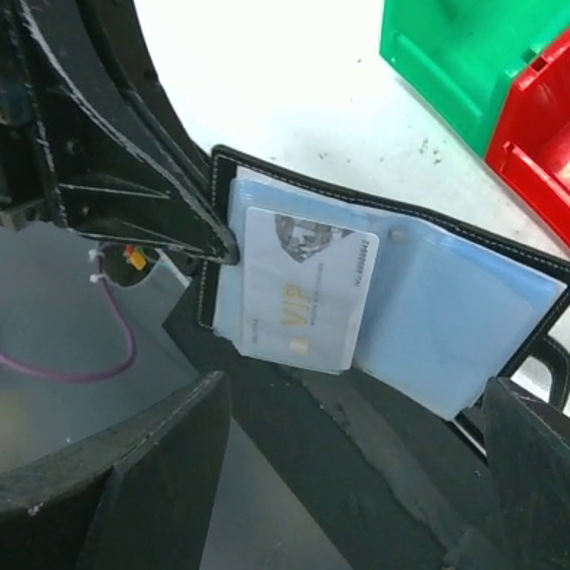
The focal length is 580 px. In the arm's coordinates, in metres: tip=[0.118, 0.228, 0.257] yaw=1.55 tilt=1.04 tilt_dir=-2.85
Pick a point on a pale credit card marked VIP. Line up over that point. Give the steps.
Pale credit card marked VIP: at (304, 288)
Spot straight below the gripper: (546, 374)
Gap right in the picture ≈ -0.065 m
Gap up in the picture ≈ 0.038 m
Picture right, in the arm's axes = (cos(yaw), sin(yaw)) = (cos(1.55), sin(1.55)) = (0.021, 1.000)
Picture up, in the arm's axes = (-sin(yaw), cos(yaw)) = (-1.000, 0.021)
Move = gap right × picture right + gap up × picture up = -0.065 × (0.021, 1.000) + 0.038 × (-1.000, 0.021) = (-0.039, -0.064) m
Target = tip + move = (0.118, 0.228) + (-0.039, -0.064) = (0.079, 0.164) m
Length of the move = √((-0.039)² + (-0.064)²) = 0.075 m
Lined up before moving (within 0.02 m)? 0.075 ≥ 0.02, so no
